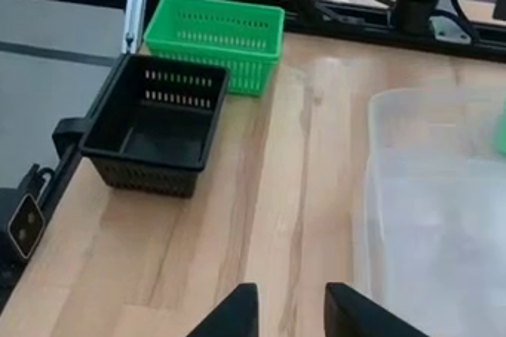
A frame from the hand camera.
> Teleop here, how wide is the black basket at [155, 112] so I can set the jaws?
about 12.6 cm
> What's the 3D distance the green basket at [209, 31] to the black basket at [155, 112]?
about 14.4 cm
> Estimate depth: the black basket at [155, 112].
about 53.0 cm
